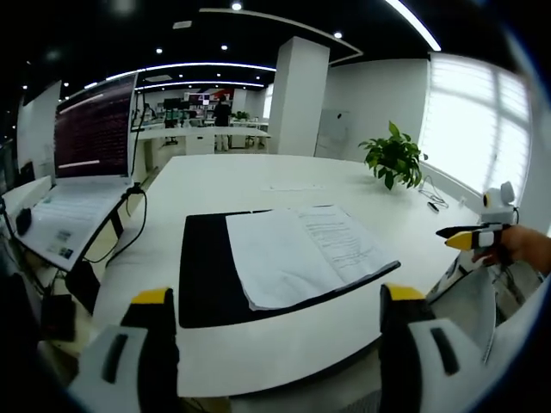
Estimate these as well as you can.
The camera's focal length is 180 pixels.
> What distance separates the surface at x=300, y=198 from the camera? Reply in plain English.
Approximately 0.64 m.
> Depth of the surface at x=403, y=113 from the viewer? Reply in plain English.
2.02 m or so.
> Of the surface at x=245, y=359 and the surface at x=368, y=92, which lies nearer to the camera? Reply in plain English.
The surface at x=245, y=359 is the nearer one.
